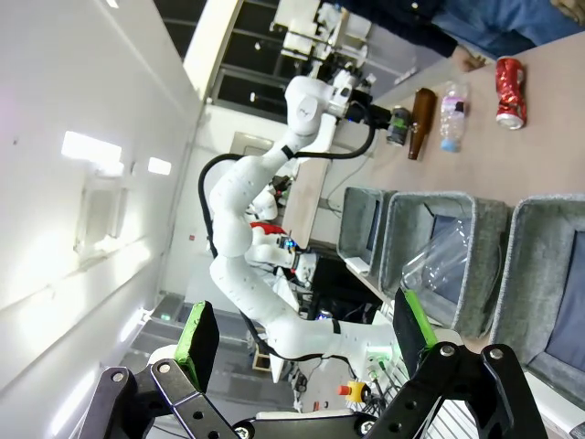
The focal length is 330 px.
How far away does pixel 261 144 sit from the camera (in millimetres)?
5336

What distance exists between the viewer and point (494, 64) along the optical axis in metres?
0.550

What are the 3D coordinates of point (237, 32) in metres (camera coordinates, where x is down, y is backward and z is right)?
(-3.221, -4.881, -0.919)

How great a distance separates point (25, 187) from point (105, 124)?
1062mm

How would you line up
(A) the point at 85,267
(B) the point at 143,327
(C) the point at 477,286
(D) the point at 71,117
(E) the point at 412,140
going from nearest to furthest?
(C) the point at 477,286
(E) the point at 412,140
(D) the point at 71,117
(A) the point at 85,267
(B) the point at 143,327

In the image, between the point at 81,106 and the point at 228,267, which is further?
the point at 81,106

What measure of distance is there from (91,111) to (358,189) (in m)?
2.219

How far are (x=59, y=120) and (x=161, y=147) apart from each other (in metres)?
2.250

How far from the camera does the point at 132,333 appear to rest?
3984 millimetres

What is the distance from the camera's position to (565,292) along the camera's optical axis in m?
0.322

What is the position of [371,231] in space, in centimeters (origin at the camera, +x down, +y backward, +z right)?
(1.8, -100.9, 24.3)

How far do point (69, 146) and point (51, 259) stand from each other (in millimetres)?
815

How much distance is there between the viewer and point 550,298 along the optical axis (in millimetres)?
334

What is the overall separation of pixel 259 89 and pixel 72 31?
12.661 ft

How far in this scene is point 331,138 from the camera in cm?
203.1

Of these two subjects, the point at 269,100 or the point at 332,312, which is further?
the point at 269,100

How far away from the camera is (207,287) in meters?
5.310

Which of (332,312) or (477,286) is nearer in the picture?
(477,286)

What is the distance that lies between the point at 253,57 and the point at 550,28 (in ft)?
17.229

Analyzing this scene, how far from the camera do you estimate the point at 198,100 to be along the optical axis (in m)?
4.990

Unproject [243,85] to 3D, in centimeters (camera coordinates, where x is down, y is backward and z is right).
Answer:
(-231.0, -513.9, -80.3)

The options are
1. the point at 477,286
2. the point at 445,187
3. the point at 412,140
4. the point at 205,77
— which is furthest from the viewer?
the point at 205,77

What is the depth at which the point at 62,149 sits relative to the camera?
1878 mm
